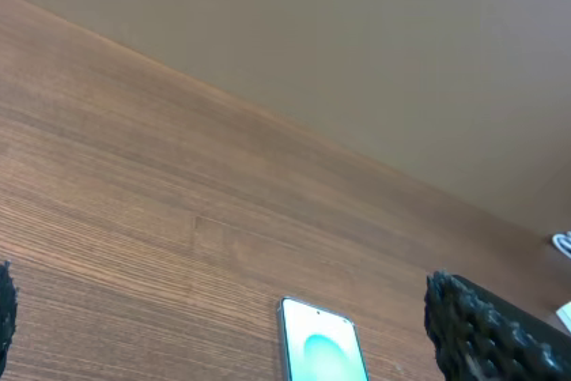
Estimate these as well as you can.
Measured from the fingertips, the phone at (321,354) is 264 millimeters away.
